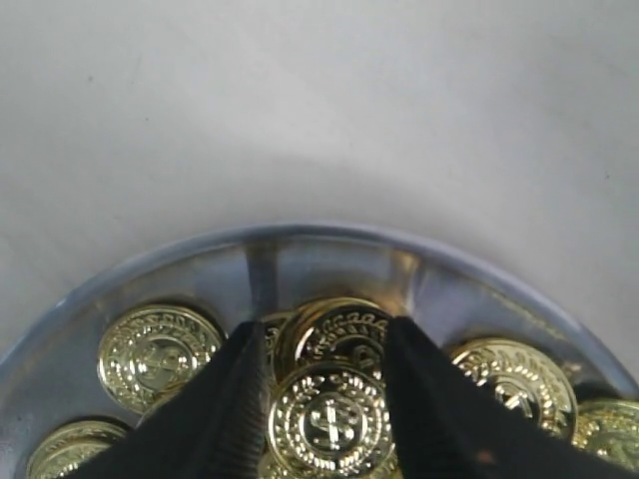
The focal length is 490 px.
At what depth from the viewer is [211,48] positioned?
132 mm

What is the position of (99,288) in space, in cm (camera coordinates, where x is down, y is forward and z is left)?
(1.8, 13.2, 5.8)

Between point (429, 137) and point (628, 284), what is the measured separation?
0.212 ft

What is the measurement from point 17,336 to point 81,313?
0.078 feet

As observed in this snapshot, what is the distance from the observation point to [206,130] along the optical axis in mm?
133

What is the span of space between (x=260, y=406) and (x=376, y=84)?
8.6cm

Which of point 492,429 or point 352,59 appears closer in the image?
point 492,429

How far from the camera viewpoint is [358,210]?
131mm

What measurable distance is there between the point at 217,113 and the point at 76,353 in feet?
0.23

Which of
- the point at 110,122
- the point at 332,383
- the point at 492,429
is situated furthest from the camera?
the point at 110,122

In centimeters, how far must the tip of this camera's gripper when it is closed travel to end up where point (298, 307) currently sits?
1.4

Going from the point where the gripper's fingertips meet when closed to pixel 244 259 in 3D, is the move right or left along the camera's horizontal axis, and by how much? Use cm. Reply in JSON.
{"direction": "left", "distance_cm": 2.0}

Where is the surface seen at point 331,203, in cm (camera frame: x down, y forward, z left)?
(-0.5, 13.2, -0.4)

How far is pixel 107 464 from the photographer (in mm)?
65

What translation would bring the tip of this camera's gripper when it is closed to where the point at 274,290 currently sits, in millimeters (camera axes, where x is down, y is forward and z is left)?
(-16, 2, 12)

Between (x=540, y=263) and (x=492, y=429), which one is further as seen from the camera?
(x=540, y=263)

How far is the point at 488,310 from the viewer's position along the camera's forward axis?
11.9 cm

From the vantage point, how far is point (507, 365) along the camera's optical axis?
0.12 meters

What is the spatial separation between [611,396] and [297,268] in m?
0.08

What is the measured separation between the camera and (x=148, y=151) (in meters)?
0.13

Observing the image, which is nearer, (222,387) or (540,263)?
(222,387)

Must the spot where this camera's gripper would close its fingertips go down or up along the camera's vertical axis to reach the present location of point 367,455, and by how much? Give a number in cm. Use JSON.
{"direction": "down", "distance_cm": 2.1}

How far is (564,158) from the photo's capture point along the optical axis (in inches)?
5.08

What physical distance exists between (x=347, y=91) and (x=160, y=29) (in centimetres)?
5.3

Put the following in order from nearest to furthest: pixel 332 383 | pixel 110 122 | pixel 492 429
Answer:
pixel 492 429, pixel 332 383, pixel 110 122

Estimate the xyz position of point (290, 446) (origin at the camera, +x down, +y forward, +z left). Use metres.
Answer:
(0.052, 0.114, 0.006)

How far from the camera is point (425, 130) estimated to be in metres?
0.13
